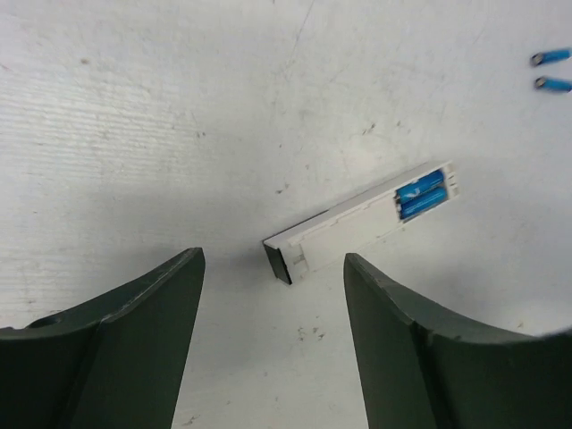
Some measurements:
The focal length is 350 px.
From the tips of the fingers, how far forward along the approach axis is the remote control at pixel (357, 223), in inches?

2.3 in

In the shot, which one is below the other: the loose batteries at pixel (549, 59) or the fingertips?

the fingertips

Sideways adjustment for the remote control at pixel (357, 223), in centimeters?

right by 5.1 cm

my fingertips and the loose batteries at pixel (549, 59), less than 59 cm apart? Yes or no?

yes

